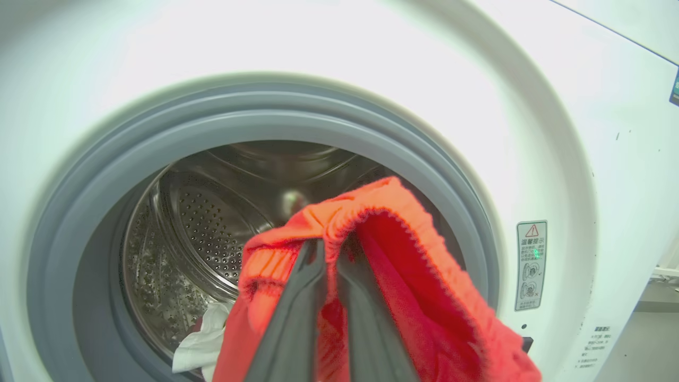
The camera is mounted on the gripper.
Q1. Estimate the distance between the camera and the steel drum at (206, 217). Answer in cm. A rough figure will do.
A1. 52

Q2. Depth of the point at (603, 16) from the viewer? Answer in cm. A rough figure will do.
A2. 14

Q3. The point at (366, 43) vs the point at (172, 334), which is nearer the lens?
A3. point at (366, 43)

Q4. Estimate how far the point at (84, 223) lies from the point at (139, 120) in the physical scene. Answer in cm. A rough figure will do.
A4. 7

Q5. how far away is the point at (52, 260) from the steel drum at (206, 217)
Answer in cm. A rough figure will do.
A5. 39

